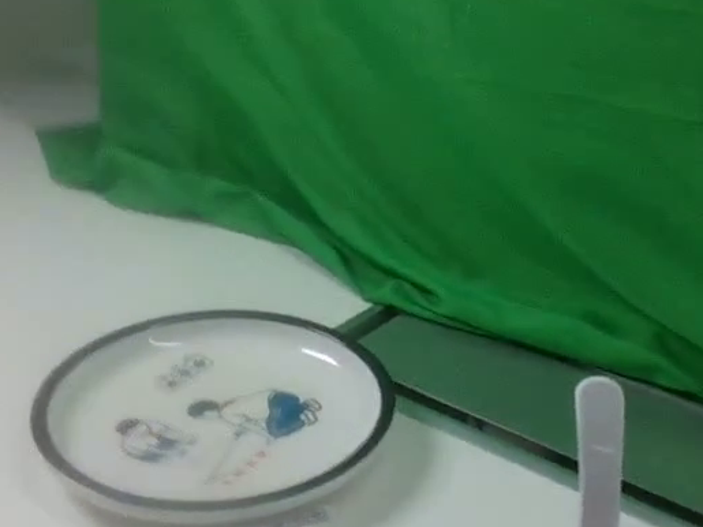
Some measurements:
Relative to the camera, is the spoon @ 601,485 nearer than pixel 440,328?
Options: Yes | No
Yes
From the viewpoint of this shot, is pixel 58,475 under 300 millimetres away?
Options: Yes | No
No
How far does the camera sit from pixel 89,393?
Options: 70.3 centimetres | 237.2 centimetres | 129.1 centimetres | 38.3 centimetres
70.3 centimetres
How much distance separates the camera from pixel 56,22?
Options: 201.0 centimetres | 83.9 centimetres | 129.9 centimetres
129.9 centimetres
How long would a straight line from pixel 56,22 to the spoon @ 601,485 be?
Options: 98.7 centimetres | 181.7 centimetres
98.7 centimetres
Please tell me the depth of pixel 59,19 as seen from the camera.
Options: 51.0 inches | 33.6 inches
51.0 inches
